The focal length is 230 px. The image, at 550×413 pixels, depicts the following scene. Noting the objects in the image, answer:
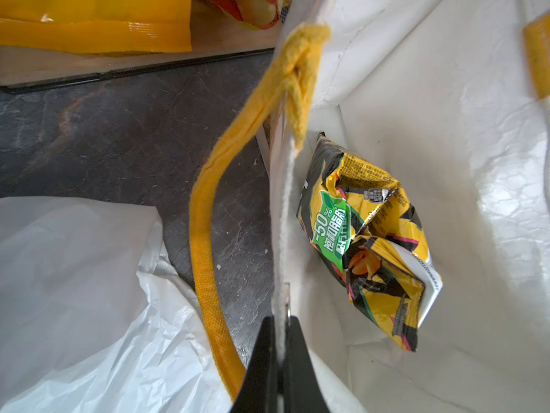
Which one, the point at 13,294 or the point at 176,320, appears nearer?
the point at 13,294

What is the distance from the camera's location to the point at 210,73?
25.5 cm

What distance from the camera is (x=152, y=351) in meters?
0.183

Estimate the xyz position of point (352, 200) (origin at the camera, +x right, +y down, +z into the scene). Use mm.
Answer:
(61, -5, 179)

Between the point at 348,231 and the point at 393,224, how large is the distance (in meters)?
0.039

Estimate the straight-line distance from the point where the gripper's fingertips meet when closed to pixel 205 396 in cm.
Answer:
15.7

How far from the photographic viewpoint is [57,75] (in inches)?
7.28

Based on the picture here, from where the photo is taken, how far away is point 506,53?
5.36 inches

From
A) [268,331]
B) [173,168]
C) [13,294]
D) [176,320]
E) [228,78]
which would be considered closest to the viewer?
[268,331]

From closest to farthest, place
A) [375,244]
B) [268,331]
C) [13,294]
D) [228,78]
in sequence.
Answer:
[268,331]
[13,294]
[375,244]
[228,78]

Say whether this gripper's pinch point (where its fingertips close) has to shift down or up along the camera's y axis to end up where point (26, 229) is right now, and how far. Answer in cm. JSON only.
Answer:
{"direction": "up", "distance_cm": 3.8}

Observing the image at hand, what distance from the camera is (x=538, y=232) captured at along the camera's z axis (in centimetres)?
15.7

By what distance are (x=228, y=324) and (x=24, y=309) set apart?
0.150 meters

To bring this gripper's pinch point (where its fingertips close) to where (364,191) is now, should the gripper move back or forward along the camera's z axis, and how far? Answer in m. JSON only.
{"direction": "forward", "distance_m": 0.085}

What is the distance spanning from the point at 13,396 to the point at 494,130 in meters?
0.300

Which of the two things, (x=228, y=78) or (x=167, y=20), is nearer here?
(x=167, y=20)

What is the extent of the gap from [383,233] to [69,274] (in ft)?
0.658

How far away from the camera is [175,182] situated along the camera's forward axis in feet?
0.729

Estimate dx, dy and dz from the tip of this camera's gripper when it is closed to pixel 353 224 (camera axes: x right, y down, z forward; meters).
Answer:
(0.060, -0.036, 0.081)

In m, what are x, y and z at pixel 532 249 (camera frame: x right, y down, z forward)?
(0.183, 0.028, 0.160)

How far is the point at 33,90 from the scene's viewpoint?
0.182 m

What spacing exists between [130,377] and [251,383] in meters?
0.163

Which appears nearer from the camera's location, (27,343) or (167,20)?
(27,343)

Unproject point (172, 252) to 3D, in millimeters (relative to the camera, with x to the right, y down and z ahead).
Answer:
(-92, 39, 210)

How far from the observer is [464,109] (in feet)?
0.533

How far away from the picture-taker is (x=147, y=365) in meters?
0.181

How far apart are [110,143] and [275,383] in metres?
0.221
